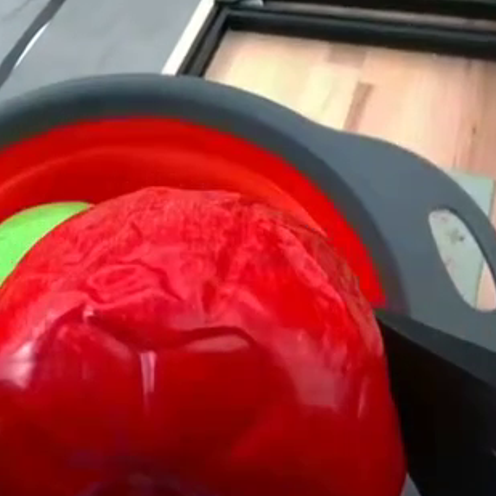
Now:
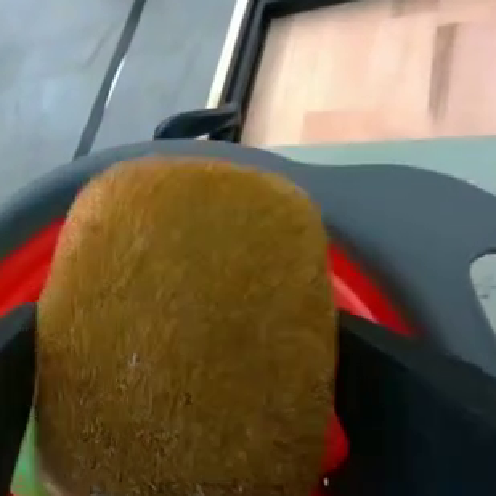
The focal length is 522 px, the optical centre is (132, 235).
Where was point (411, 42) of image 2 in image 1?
[337, 86]
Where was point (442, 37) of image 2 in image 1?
[360, 91]
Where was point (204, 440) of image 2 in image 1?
moved
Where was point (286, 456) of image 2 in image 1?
moved
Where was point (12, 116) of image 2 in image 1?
out of view
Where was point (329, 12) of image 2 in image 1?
[277, 40]
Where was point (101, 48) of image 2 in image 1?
[25, 8]
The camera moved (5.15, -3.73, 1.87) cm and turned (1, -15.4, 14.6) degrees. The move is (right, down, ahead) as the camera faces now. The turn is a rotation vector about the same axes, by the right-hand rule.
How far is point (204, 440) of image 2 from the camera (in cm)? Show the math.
Match in image 1: it moved, so can't triangulate
Depth by eye ≈ 8.3 cm
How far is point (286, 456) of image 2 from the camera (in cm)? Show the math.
Match in image 1: it moved, so can't triangulate
Depth by eye ≈ 8.2 cm
